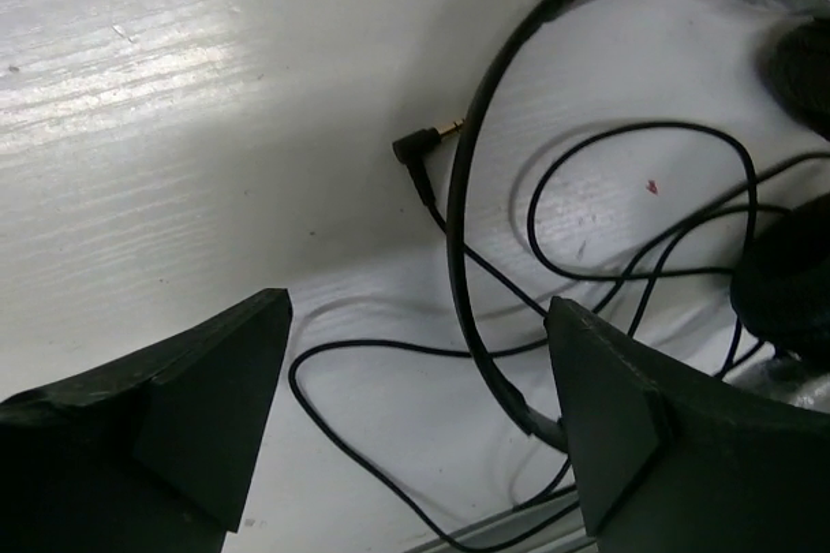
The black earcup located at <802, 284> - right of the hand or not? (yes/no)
yes
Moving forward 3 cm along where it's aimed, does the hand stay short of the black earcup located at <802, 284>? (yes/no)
no
